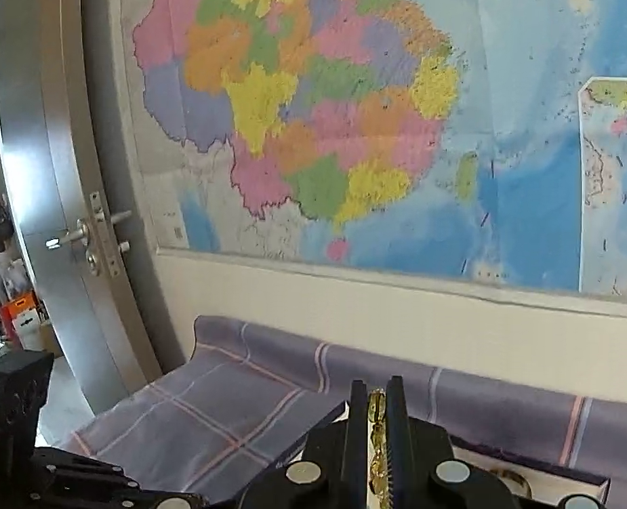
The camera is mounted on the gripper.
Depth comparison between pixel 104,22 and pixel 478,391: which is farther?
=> pixel 104,22
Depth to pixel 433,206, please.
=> 39.4 cm
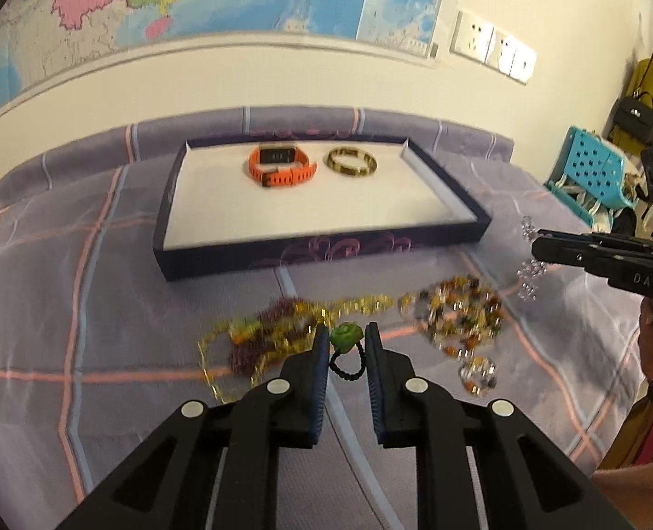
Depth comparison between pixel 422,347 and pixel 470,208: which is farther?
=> pixel 470,208
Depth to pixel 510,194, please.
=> 35.9 cm
